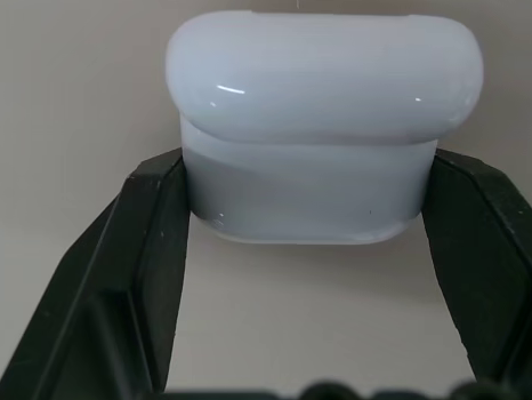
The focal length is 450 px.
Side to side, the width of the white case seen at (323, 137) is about 4.7 centimeters.
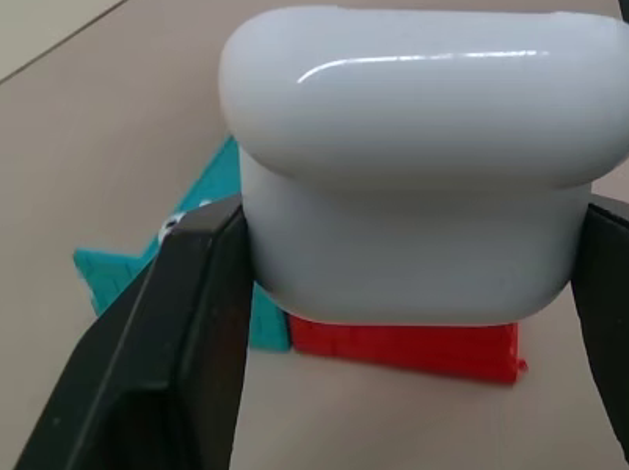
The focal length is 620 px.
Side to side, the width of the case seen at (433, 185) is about 4.8 centimeters.
